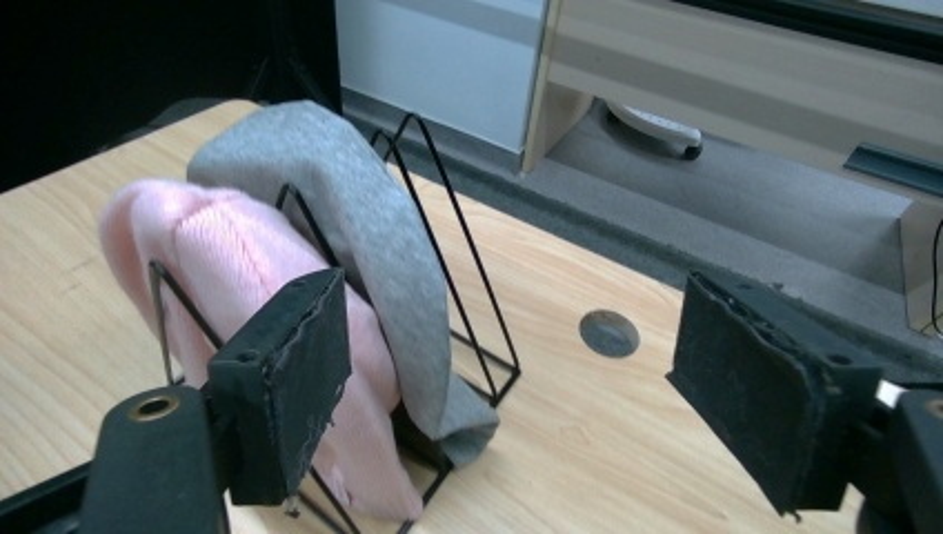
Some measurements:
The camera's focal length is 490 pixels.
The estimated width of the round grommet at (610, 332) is 4.9 centimeters.
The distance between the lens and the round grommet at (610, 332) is 40.1 centimeters.
